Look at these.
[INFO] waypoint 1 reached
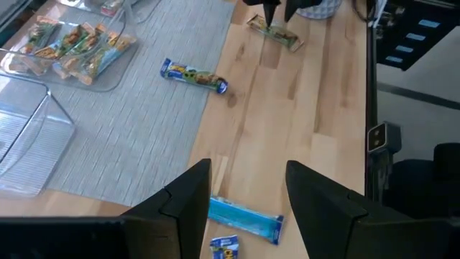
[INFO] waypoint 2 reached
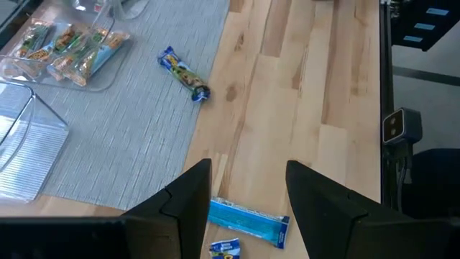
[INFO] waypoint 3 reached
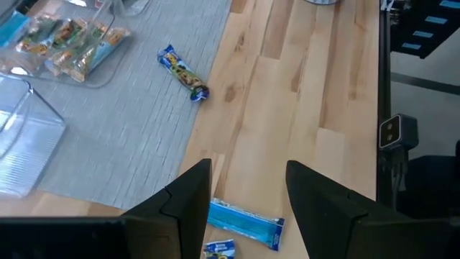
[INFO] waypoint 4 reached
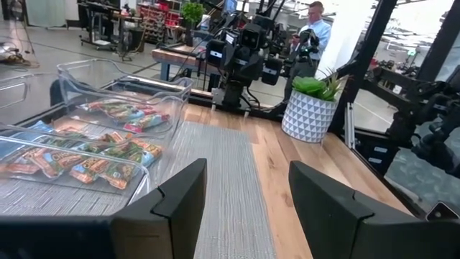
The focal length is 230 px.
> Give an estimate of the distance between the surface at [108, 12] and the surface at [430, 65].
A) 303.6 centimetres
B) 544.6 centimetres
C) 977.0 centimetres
B
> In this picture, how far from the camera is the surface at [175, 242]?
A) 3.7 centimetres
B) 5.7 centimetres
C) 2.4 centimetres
B
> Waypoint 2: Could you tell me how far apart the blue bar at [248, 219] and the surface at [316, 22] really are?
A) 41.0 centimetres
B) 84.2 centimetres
A
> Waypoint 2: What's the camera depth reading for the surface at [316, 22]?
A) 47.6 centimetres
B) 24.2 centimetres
A
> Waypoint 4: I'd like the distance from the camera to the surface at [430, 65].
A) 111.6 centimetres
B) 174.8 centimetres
B
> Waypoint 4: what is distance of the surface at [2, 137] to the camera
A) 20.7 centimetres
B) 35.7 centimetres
B
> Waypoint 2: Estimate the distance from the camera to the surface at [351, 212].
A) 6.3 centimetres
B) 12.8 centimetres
A
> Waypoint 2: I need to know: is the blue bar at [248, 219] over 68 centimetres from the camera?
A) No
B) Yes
A
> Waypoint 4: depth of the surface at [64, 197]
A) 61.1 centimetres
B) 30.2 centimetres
B
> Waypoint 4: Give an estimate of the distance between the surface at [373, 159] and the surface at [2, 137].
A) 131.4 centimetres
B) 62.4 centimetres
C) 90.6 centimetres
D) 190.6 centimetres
C
